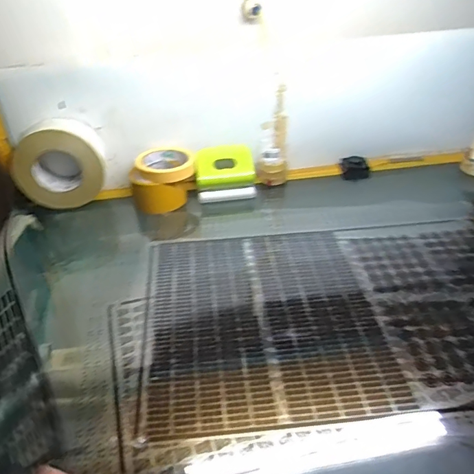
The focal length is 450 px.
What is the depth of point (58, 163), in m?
0.732
